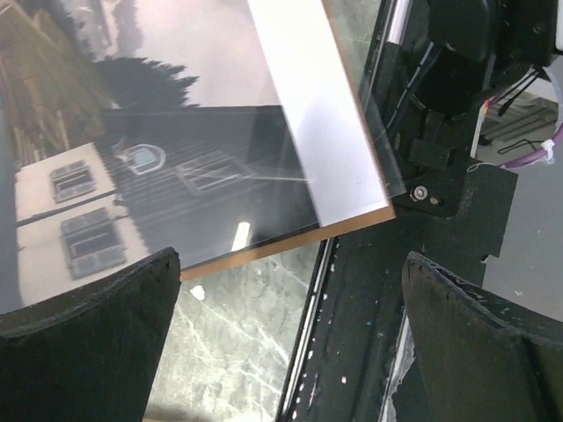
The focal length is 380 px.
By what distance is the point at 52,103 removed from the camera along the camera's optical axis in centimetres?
24.0

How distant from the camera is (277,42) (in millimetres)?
205

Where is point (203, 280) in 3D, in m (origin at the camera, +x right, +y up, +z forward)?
(-0.052, -0.047, 0.260)

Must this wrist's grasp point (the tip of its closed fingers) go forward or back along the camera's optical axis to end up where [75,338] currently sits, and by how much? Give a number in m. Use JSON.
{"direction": "back", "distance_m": 0.065}

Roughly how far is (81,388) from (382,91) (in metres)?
0.26

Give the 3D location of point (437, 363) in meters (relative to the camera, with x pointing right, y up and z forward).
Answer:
(0.045, -0.044, 0.106)

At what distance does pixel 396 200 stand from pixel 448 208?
0.04 meters

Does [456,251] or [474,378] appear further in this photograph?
[456,251]

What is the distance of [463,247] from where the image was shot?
27.1cm

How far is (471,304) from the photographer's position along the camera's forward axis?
89mm

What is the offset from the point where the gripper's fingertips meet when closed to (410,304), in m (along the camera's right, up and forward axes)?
(0.043, -0.016, -0.014)

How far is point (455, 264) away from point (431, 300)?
7.02 inches

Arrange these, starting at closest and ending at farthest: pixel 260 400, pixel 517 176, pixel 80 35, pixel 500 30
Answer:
pixel 500 30 → pixel 80 35 → pixel 260 400 → pixel 517 176

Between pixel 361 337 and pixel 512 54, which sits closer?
pixel 512 54

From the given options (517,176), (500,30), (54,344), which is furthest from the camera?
(517,176)

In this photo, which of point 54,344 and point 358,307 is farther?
point 358,307

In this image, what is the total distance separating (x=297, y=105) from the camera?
0.20 meters

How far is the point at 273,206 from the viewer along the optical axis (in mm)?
203

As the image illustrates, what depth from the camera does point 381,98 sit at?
276mm

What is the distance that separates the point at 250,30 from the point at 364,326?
0.668 feet

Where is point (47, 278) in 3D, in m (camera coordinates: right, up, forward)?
(-0.140, -0.041, 0.236)

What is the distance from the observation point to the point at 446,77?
0.22 metres

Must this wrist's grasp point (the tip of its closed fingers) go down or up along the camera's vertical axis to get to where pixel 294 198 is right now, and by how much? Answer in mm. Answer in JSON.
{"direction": "up", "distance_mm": 25}

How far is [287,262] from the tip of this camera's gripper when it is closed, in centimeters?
11.7

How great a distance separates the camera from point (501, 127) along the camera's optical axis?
11.02 inches
